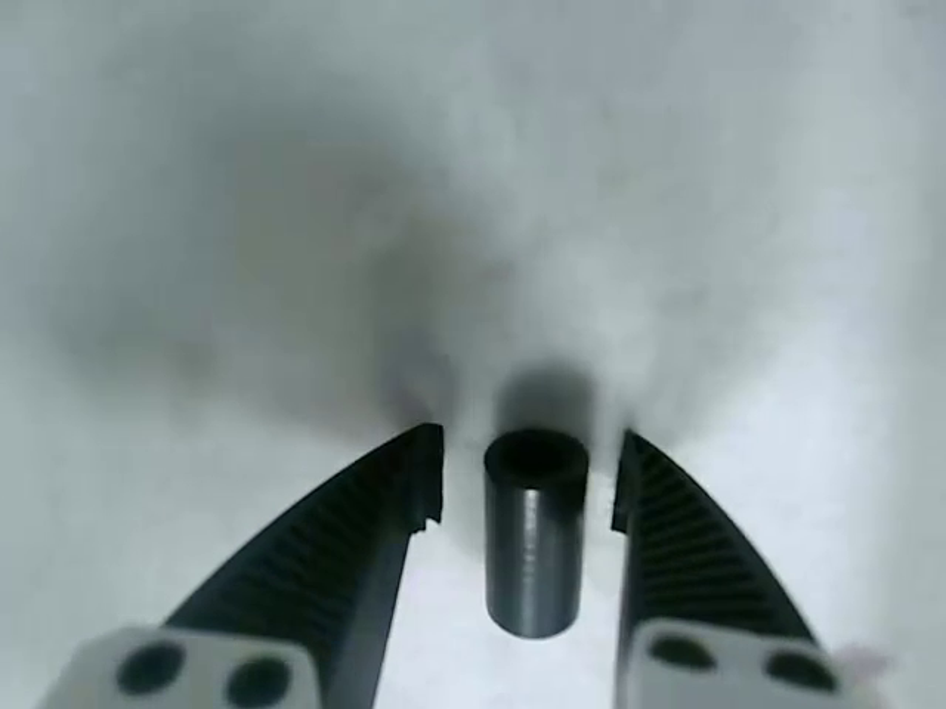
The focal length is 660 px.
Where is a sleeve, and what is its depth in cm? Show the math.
Location: (534, 556)
Opposite edges: (536, 429), (536, 638)
Span in pixels = 638 - 429 = 209 px
Physical span ~ 4.3 cm
Distance from the camera = focal length * physical span / span in pixels = 660 * 4.3 / 209 = 13.6 cm
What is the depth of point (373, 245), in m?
0.130
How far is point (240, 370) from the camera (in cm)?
14.4
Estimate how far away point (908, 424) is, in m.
0.138
